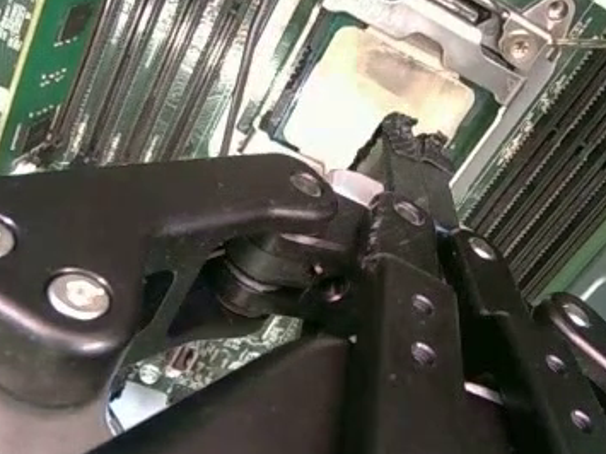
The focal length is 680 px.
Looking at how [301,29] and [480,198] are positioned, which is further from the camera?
[480,198]

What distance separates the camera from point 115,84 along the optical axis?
0.190 metres

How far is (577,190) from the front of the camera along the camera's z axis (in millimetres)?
202

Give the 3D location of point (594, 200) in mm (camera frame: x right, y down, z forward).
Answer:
(91, -8, 204)

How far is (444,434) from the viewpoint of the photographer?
0.234 feet

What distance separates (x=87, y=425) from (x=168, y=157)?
0.462 ft

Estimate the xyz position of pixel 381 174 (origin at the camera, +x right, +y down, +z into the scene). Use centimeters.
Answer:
(1.7, -1.1, 14.6)

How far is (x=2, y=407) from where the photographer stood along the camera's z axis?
0.225ft

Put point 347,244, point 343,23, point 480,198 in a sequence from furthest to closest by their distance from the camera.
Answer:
point 480,198 → point 343,23 → point 347,244

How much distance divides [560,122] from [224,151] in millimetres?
98

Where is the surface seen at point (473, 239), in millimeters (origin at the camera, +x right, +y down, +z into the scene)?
(33, 2, 127)

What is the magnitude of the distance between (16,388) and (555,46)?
157 mm

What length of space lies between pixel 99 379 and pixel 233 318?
0.128 ft

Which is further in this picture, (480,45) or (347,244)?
(480,45)

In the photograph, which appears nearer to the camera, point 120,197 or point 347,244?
point 120,197

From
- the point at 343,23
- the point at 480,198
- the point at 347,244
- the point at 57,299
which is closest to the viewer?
the point at 57,299

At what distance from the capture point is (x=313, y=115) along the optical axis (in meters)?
0.187

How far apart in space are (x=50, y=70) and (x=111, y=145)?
35 millimetres

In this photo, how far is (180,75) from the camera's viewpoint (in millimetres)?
189

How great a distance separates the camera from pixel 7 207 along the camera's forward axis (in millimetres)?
77

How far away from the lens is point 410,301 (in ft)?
0.299

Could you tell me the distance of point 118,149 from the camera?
0.202 meters
